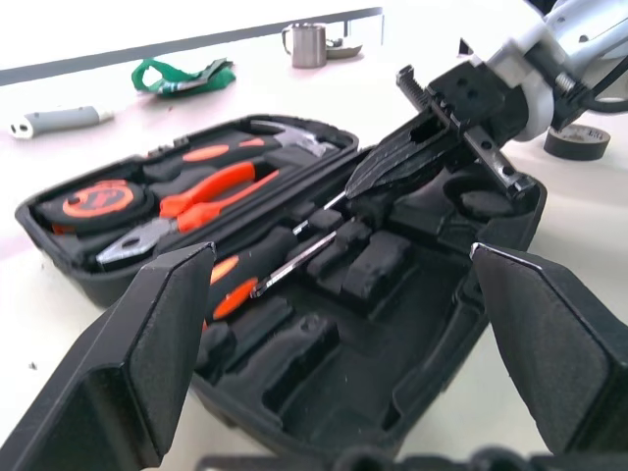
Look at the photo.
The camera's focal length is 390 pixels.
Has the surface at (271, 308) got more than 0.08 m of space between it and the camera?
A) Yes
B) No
A
